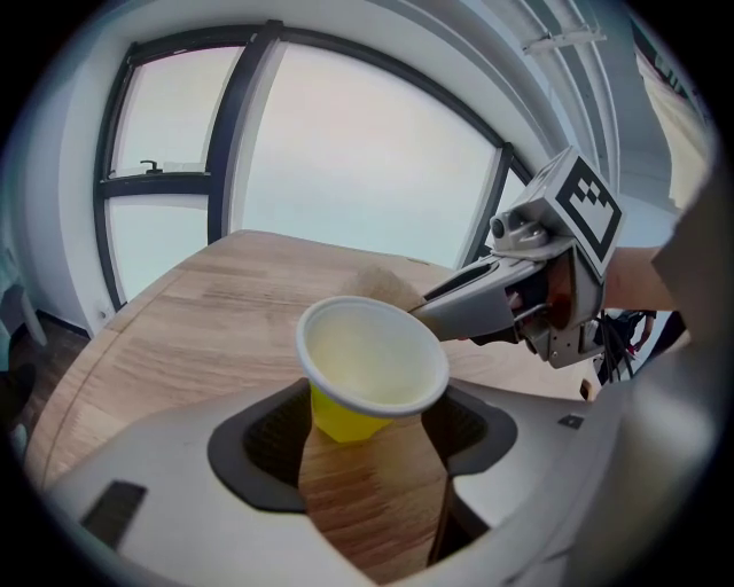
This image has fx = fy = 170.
1. Give me the depth of the cup near (x=371, y=368).
69 mm.
2. Which is the closer of the two, the spot at (x=352, y=173) or the spot at (x=274, y=241)?
The spot at (x=274, y=241).
3. Okay, the spot at (x=359, y=259) versus the spot at (x=251, y=164): which one's closer to the camera?
The spot at (x=359, y=259).
